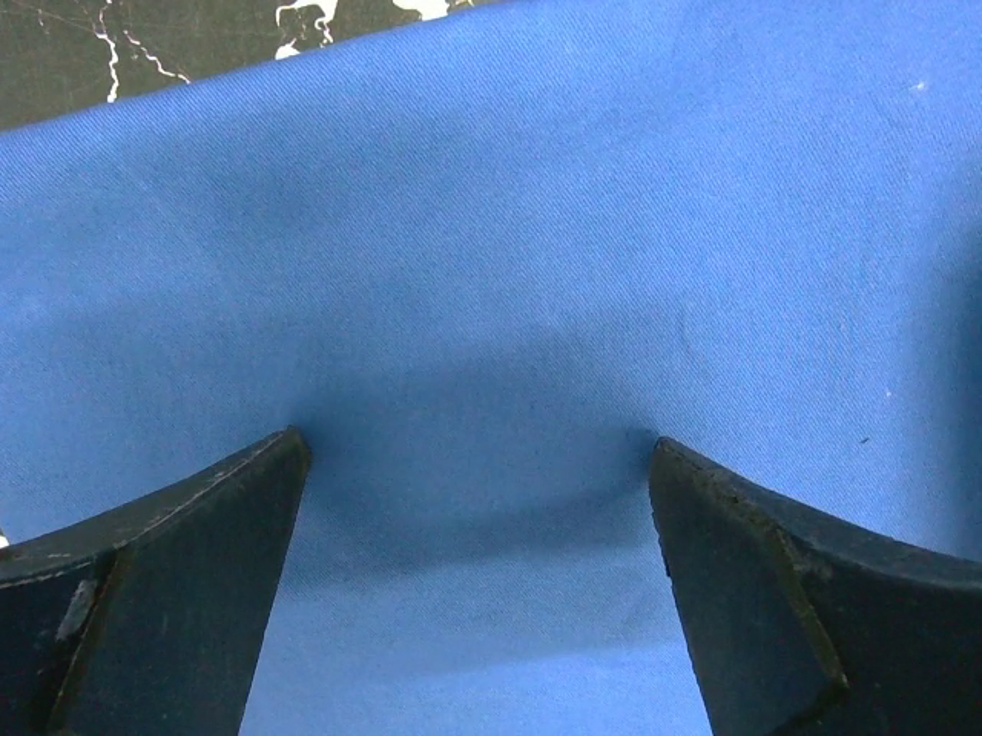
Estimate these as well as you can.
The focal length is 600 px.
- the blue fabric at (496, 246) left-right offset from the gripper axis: right 0.005 m
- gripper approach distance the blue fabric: 0.027 m
